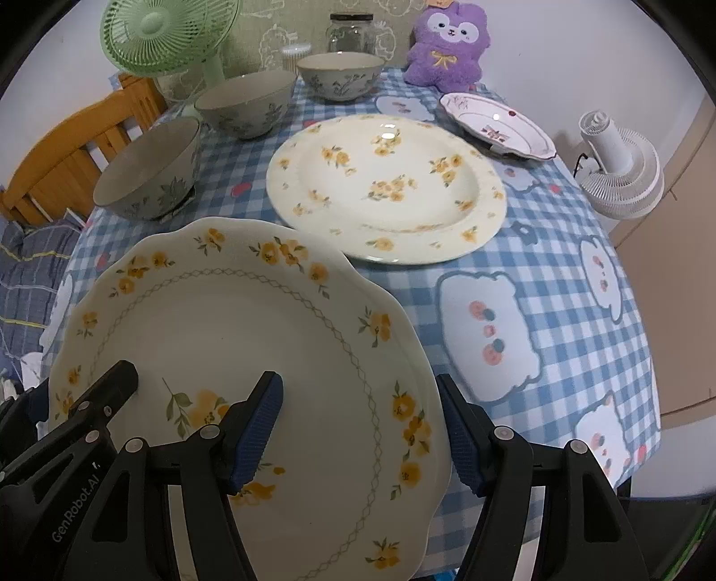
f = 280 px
Q1. Checking: how far is the scalloped plate near (233, 358) from the surface at (388, 301)? Roughly is fine.
A1. Around 8 centimeters.

Q2. Checking: how far is the surface at (196, 494) from the surface at (449, 387)? Roughly is fine.
A2. Around 9 centimeters.

Q3. Checking: how far is the surface at (492, 200) from the surface at (413, 488)? Roughly is fine.
A3. Around 21 centimeters.

Q4. Checking: how far is the surface at (245, 138) from the surface at (339, 373)? Roughly is fine.
A4. Around 32 centimeters.

Q5. Need depth of the surface at (413, 488) from the camera. Roughly is fine.
A5. Around 9 centimeters.

Q6. the depth at the scalloped plate near (233, 358)? Roughly is fine.
A6. 13 centimeters from the camera.

Q7. Give me the depth of the surface at (196, 494). Roughly is fine.
A7. I'd estimate 5 centimeters.

Q8. Report the depth value at the surface at (339, 373). Roughly is fine.
A8. Looks like 12 centimeters.

